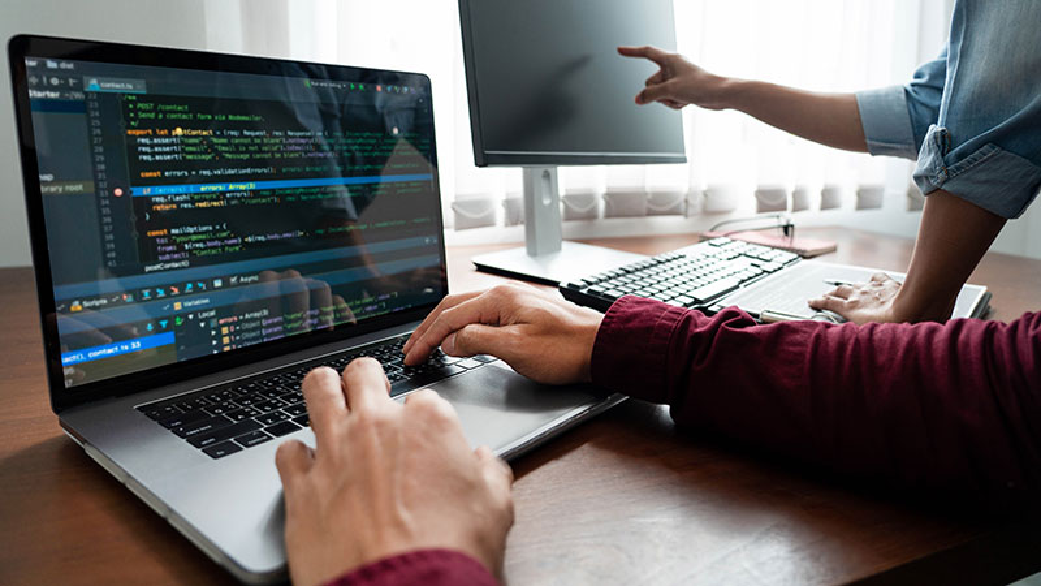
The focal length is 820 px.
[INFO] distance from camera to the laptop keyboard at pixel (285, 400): 60 cm.
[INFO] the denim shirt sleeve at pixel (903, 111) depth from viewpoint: 103 cm.
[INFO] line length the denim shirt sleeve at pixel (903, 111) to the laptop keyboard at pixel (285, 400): 84 cm.
